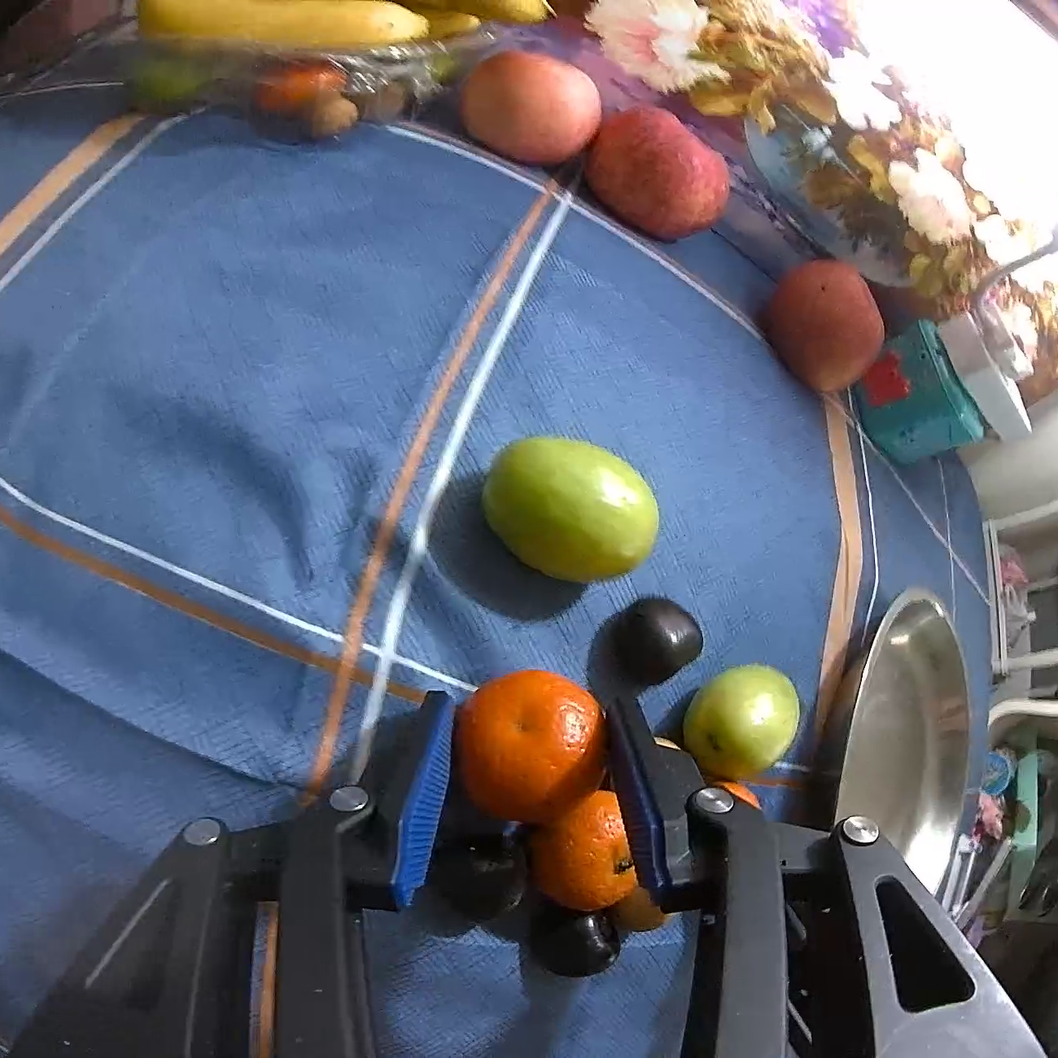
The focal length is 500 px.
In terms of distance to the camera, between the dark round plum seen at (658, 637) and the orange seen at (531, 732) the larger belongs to the dark round plum.
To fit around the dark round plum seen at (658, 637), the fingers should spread 2.7 centimetres.
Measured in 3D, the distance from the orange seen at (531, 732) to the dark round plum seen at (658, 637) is 5.6 centimetres.
